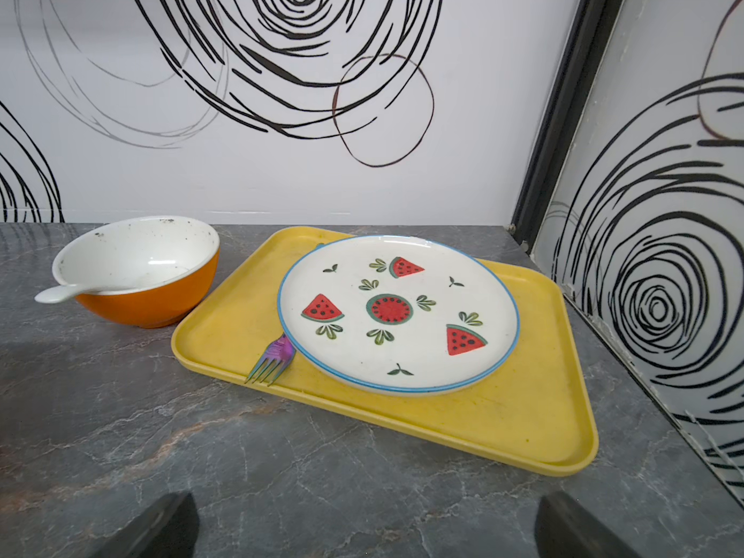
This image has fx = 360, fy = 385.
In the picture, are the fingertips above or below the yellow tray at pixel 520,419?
Below.

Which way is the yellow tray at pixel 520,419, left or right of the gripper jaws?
Right.

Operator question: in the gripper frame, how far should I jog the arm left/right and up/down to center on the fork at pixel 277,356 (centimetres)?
6.9 cm to the left, 6.8 cm down.

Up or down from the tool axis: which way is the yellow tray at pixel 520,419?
Down.

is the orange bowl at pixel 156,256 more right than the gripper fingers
Nope.

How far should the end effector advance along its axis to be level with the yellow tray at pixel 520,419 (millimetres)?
127 mm.

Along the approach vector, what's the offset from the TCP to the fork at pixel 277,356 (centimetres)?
16.8 cm.

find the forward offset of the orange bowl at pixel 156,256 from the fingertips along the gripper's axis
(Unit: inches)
10.0 in.

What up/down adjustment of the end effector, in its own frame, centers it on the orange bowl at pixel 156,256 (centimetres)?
2.3 cm down.

